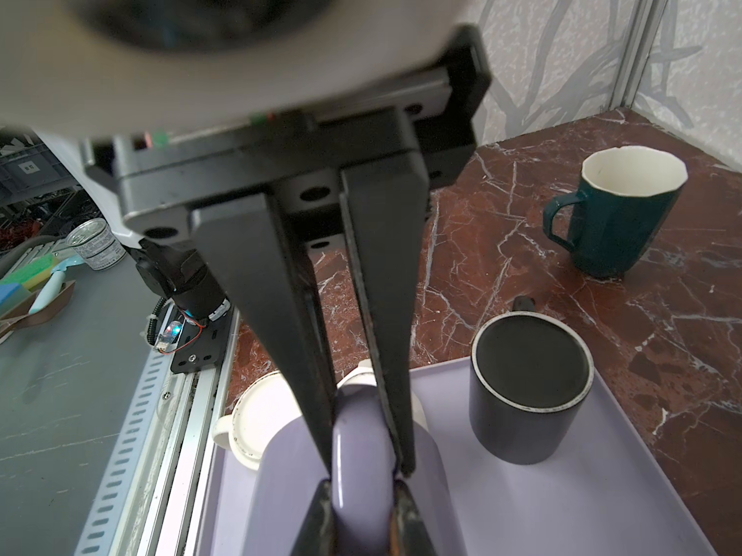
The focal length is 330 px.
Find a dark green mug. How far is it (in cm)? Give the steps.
Position in the image: (614, 221)
Opposite edges: (580, 173), (654, 235)
Span in the image = sqrt((654 - 580)^2 + (235 - 173)^2) = 97 px
True span: about 9.1 cm
Depth = focal length * true span / span in the image = 330 * 9.1 / 97 = 31.0 cm
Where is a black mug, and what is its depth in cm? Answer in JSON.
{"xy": [532, 390], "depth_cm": 22.8}
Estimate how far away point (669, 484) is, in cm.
24.6
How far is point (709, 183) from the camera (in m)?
0.44
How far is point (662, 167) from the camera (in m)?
0.32
